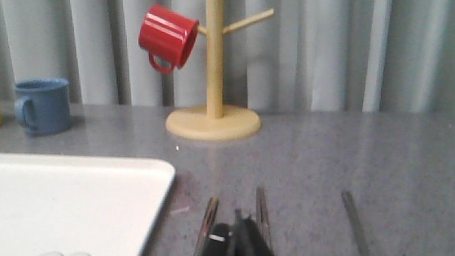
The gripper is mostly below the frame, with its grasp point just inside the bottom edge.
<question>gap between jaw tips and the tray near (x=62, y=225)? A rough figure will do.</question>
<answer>29 cm.</answer>
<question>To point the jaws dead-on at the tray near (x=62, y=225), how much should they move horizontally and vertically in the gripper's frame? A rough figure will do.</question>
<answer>Left: 15 cm; down: 12 cm.</answer>
